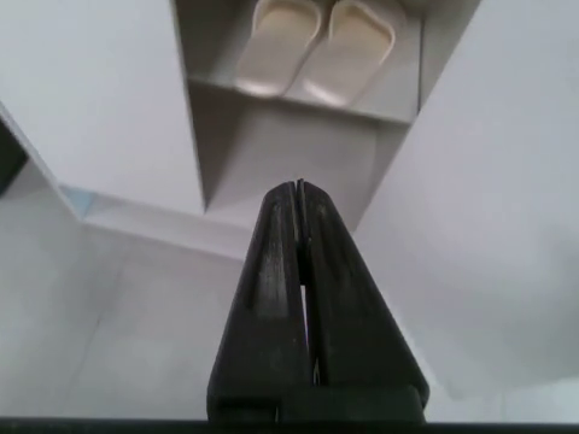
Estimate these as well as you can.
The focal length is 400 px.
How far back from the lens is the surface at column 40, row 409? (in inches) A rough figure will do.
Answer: 26 inches
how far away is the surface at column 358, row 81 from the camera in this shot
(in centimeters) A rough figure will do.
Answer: 53 centimeters
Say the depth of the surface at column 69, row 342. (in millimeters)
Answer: 703 millimeters
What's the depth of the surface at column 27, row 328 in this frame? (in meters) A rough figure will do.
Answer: 0.71 meters
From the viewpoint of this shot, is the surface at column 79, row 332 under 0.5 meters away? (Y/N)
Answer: N
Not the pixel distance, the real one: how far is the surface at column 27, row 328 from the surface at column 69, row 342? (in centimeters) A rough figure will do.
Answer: 9 centimeters
